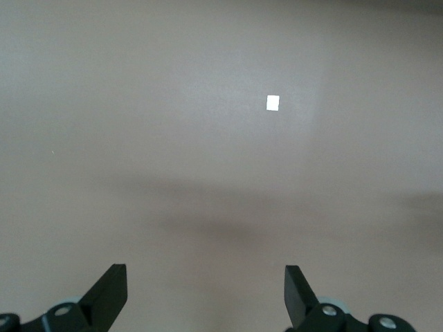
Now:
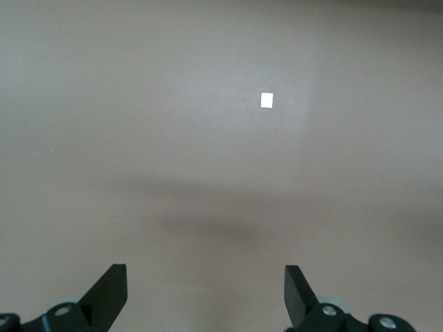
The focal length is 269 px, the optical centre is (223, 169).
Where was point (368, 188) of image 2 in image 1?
[374, 194]
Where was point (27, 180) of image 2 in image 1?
[26, 180]
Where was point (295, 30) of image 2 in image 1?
[303, 31]
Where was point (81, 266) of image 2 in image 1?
[79, 269]
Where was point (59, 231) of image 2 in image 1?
[58, 233]
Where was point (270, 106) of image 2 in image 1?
[276, 109]
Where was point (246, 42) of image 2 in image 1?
[252, 43]
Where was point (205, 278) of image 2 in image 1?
[206, 283]
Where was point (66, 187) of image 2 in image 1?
[65, 188]
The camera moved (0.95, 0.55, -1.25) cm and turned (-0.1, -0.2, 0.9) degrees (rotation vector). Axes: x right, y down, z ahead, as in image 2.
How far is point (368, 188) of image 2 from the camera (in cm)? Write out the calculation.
In image 1: (374, 194)
Lens distortion: small
Corrected for the turn = (374, 194) rotated by (0.1, 0.2, -0.9) degrees = (376, 191)
Shift in x = 376 - 368 = 8 px, too small to triangulate
Estimated depth ≈ 57.9 cm
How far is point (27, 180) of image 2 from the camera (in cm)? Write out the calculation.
In image 1: (26, 180)
Lens distortion: small
Corrected for the turn = (26, 180) rotated by (0.1, 0.2, -0.9) degrees = (28, 183)
Shift in y = 183 - 180 = 3 px, too small to triangulate
Estimated depth ≈ 58.7 cm
